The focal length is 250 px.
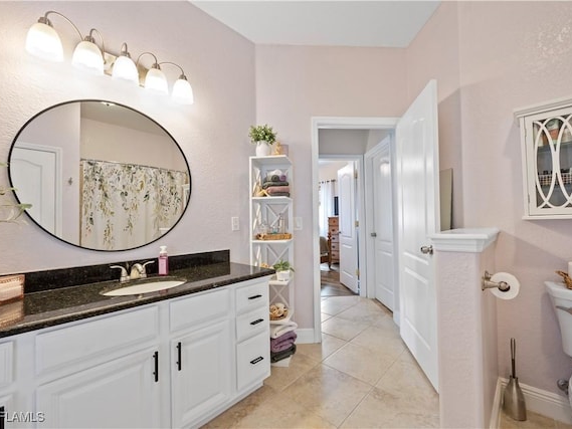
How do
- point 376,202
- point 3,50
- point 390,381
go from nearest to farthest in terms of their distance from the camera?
point 3,50 → point 390,381 → point 376,202

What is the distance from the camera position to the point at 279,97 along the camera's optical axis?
93.1 inches

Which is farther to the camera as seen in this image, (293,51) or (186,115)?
(293,51)

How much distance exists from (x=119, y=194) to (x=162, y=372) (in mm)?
1058

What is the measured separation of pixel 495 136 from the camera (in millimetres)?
1554

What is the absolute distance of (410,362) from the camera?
1.98 m

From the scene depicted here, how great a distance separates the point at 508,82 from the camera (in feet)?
4.93

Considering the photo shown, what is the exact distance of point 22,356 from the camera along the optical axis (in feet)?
3.02

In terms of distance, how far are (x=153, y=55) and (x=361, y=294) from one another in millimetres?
3548

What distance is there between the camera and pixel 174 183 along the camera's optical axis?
1.84m

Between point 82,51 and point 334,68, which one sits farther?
point 334,68

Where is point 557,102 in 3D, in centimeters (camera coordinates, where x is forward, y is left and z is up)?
(122, -138, 57)

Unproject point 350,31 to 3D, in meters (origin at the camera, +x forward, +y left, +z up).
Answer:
(2.17, -0.57, 1.59)

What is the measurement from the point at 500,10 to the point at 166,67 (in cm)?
224

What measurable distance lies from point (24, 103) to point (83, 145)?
278 millimetres

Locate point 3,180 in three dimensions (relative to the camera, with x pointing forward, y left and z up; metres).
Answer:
(1.26, 1.35, 0.16)

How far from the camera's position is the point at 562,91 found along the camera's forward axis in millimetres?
1309

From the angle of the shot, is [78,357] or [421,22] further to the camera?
[421,22]

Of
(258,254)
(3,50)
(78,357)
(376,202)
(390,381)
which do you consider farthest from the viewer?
(376,202)

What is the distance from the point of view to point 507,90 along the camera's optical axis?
4.94 ft

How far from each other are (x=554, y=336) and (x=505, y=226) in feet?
2.16

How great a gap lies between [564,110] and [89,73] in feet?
8.42

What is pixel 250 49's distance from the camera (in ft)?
7.64
